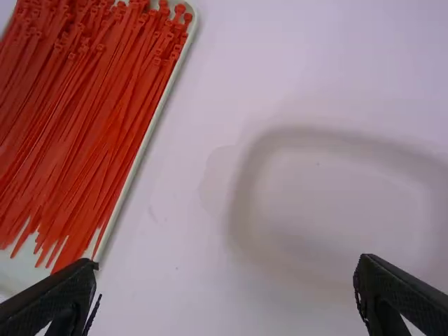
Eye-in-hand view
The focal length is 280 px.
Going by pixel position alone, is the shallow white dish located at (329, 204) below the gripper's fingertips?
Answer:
No.
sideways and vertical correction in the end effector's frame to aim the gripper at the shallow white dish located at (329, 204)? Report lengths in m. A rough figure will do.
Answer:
Go 0.10 m to the right and 0.07 m down.
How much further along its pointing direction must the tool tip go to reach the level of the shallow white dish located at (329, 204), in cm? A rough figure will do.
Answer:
Approx. 15 cm.
